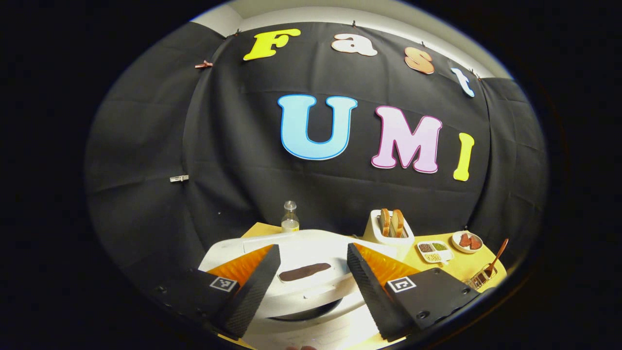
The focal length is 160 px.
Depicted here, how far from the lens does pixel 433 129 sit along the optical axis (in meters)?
0.52

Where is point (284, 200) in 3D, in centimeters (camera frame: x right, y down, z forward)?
(-12.0, 10.9, 65.9)

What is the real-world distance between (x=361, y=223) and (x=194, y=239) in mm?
904

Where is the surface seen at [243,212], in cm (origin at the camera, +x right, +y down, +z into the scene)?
(-33.6, 19.1, 69.4)

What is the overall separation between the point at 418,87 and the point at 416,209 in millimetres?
668

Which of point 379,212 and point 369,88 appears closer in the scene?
point 379,212

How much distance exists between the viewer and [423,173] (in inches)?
22.35

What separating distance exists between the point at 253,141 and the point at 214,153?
0.23m

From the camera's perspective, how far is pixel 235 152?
0.63 metres

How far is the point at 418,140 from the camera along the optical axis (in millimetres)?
543

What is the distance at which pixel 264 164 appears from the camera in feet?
2.07

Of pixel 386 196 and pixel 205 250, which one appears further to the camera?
pixel 205 250

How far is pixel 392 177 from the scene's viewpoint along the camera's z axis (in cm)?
59.3

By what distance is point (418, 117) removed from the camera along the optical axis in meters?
0.52

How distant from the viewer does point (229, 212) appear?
0.70 m

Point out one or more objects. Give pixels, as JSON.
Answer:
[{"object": "lid", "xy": [311, 253]}]

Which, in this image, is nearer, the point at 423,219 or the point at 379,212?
the point at 379,212

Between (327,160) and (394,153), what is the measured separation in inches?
11.27
